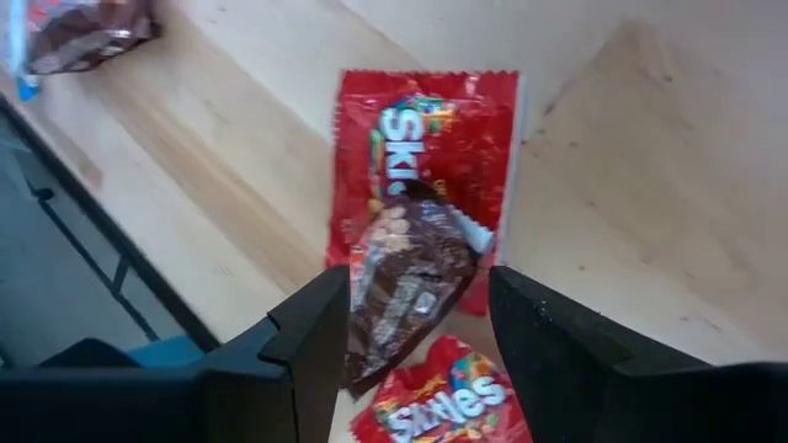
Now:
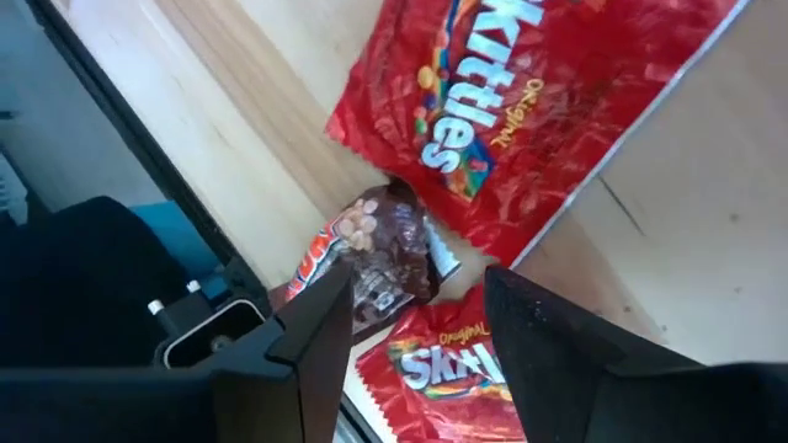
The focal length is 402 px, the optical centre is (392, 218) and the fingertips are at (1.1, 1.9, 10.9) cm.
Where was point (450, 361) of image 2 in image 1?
[426, 413]
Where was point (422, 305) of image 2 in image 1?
[398, 370]
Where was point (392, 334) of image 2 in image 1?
[376, 396]
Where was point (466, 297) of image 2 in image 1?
[427, 358]
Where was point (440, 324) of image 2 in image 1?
[412, 383]
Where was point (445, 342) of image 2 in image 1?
[416, 397]
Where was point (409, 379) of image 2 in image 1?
[397, 436]
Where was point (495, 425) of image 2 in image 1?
out of view
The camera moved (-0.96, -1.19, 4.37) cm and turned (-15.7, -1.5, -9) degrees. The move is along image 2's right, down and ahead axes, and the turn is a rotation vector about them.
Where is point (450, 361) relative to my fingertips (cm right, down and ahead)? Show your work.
Match in image 1: (426, 413)
Lens distortion: small
Corrected for the turn = (426, 413) rotated by (15.7, 1.5, 9) degrees = (413, 294)
Shift in y = 294 − 361 = -67 px
Pixels from centre = 294 − 218 = 76 px
Depth = (focal length × move down − pixels from centre × move ahead) ÷ shift = (402 × (-1.19) − 76 × 4.37) ÷ (-67) = (-478.38 − 332.12) ÷ (-67) = -810.5 ÷ (-67) = 12.1 cm
Right of the camera = (x − centre x) × depth ÷ focal length = (450 − 392) × 12.1 ÷ 402 = 1.7 cm
Down from the camera = (y − centre y) × depth ÷ focal length = (361 − 218) × 12.1 ÷ 402 = 4.3 cm
Offset = (right, down, depth) − fingertips = (1.7, 4.3, 12.1) − (1.1, 1.9, 10.9) = (0.6, 2.4, 1.2) cm
Is that point where the fingertips would close? no
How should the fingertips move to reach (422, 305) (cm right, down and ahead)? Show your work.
Match in image 1: (398, 370)
Lens distortion: small
Corrected for the turn = (398, 370) rotated by (15.7, 1.5, 9) degrees = (394, 254)
Shift in y = 254 − 305 = -51 px
Pixels from centre = 254 − 218 = 36 px
Depth = (focal length × move down − pixels from centre × move ahead) ÷ shift = (402 × (-1.19) − 36 × 4.37) ÷ (-51) = (-478.38 − 157.32) ÷ (-51) = -635.7 ÷ (-51) = 12.5 cm
Right of the camera = (x − centre x) × depth ÷ focal length = (422 − 392) × 12.5 ÷ 402 = 0.9 cm
Down from the camera = (y − centre y) × depth ÷ focal length = (305 − 218) × 12.5 ÷ 402 = 2.7 cm
Offset = (right, down, depth) − fingertips = (0.9, 2.7, 12.5) − (1.1, 1.9, 10.9) = (-0.2, 0.8, 1.6) cm
Is that point where the fingertips would close? maybe
